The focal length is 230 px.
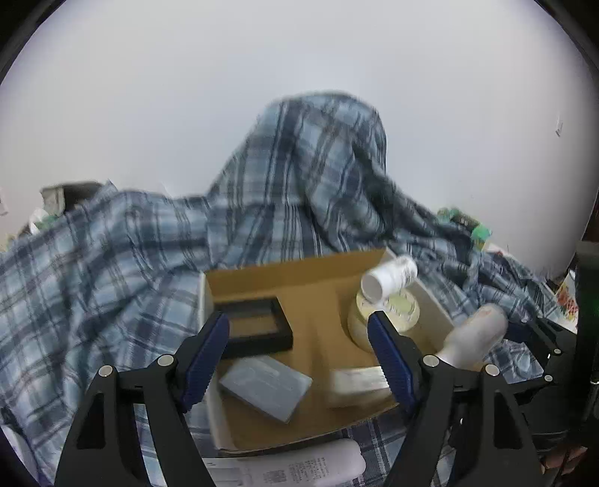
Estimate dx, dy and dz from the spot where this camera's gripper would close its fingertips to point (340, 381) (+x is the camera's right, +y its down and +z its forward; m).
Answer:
(0.031, 0.060, 0.018)

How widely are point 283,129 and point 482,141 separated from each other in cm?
55.9

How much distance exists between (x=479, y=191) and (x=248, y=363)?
27.97 inches

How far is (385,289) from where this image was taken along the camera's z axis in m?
0.188

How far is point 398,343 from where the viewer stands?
0.269ft

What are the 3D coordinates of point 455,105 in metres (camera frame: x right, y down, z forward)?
(0.351, -0.333, 0.350)

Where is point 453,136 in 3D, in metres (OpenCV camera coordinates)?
(0.359, -0.270, 0.399)

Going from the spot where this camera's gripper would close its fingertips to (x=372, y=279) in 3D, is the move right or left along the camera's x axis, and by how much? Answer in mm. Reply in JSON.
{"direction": "right", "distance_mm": 64}

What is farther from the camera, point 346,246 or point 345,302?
point 346,246

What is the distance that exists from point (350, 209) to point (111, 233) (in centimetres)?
31.0

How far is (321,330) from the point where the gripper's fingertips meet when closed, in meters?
0.113

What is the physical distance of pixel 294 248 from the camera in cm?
30.0

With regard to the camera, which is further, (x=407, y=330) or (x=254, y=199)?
(x=254, y=199)

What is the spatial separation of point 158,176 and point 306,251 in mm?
301

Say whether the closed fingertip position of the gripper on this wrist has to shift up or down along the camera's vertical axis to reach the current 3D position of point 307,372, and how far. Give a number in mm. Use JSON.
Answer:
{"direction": "down", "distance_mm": 75}

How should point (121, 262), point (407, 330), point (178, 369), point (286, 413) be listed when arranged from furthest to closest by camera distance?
1. point (121, 262)
2. point (407, 330)
3. point (286, 413)
4. point (178, 369)

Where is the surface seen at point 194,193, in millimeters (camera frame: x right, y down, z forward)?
(-193, -109, 381)

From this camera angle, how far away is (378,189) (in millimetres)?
296

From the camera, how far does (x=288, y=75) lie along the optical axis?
29.5 cm

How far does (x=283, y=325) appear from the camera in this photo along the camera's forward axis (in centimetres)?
19.5

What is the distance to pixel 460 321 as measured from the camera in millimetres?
232

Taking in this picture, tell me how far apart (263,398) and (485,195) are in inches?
29.71

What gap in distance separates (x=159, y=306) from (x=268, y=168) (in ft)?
0.616

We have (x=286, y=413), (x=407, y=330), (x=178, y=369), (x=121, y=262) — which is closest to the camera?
(x=178, y=369)

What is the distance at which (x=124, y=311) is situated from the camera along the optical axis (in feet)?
0.636

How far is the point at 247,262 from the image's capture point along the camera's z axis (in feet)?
0.960
